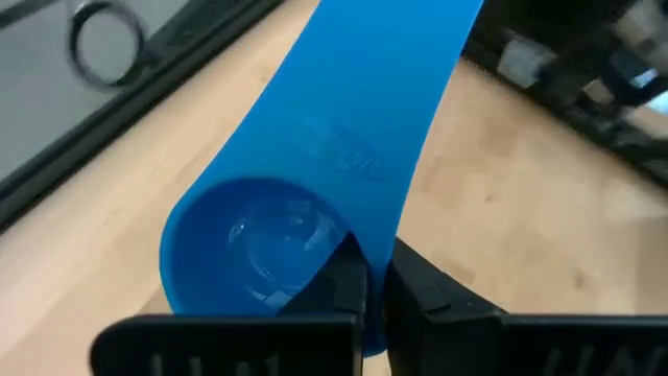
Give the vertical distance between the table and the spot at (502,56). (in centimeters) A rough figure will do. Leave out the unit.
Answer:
2
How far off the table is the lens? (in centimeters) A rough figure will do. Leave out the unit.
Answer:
29
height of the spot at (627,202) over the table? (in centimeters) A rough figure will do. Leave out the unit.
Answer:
0
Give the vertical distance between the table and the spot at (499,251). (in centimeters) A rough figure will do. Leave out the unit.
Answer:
0
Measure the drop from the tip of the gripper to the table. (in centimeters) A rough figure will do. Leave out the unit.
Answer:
19
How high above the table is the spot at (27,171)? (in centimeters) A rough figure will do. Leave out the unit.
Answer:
2
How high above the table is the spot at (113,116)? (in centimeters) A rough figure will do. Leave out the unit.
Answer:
2
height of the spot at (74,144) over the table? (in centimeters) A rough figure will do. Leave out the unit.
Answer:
2
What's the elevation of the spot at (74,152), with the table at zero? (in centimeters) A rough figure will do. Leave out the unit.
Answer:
2
